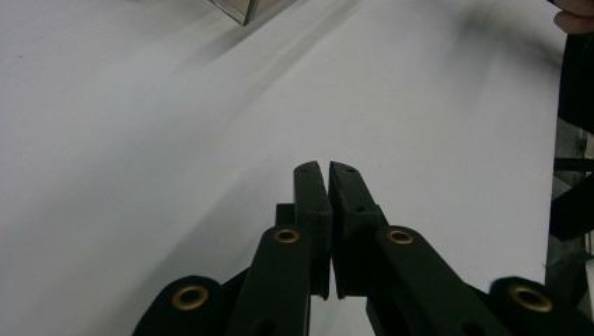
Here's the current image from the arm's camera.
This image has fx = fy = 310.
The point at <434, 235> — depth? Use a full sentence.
Relative to the camera, the point at <434, 235> sits at a depth of 17.5 centimeters.

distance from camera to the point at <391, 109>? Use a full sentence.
The distance from the camera to the point at <391, 109> is 21.6 centimeters.

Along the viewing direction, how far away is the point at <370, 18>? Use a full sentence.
Looking through the camera, the point at <370, 18> is about 26.6 centimeters away.

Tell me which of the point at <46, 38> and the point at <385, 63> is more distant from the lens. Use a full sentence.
Of the point at <46, 38> and the point at <385, 63>, the more remote from the camera is the point at <385, 63>.

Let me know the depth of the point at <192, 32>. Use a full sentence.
Seen from the camera, the point at <192, 32> lies at a depth of 19.9 centimeters.

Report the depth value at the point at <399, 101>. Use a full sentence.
The photo places the point at <399, 101> at a depth of 22.3 centimeters.

